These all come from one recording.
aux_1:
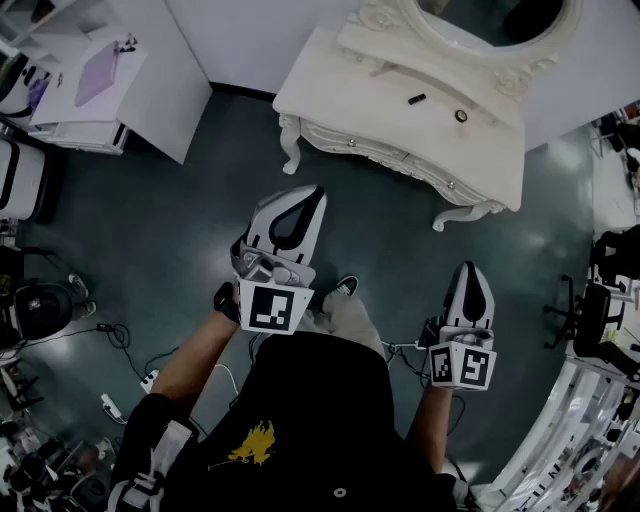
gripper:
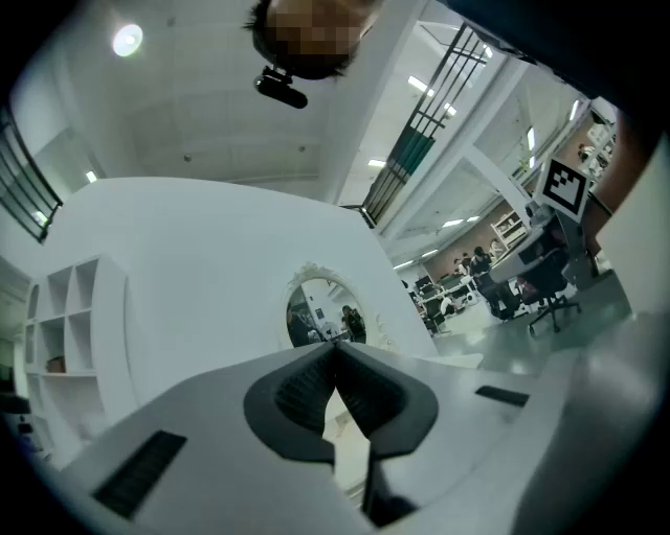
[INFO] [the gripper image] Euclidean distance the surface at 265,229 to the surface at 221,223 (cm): 33.6
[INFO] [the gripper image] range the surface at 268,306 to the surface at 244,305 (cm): 13.6
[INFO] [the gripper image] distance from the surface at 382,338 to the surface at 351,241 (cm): 71.4
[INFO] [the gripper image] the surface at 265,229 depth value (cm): 103.3
